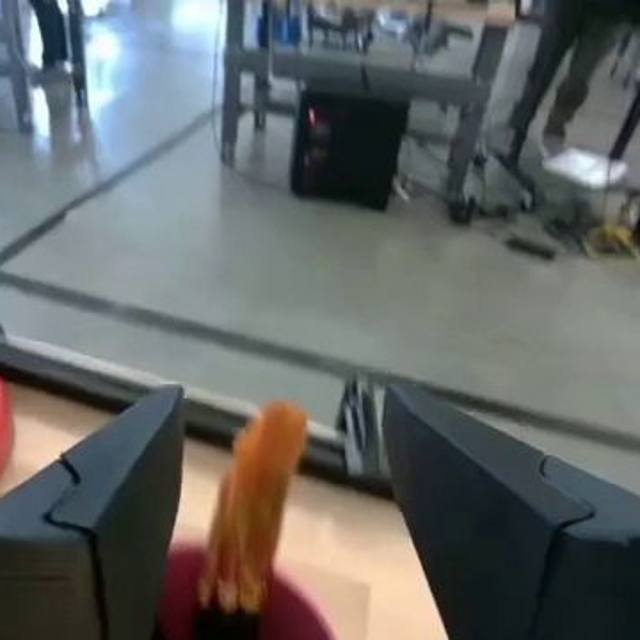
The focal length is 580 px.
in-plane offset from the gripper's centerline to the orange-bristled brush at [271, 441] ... left by 4 millimeters, down by 16 millimeters
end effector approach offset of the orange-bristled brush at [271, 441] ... 15 millimeters
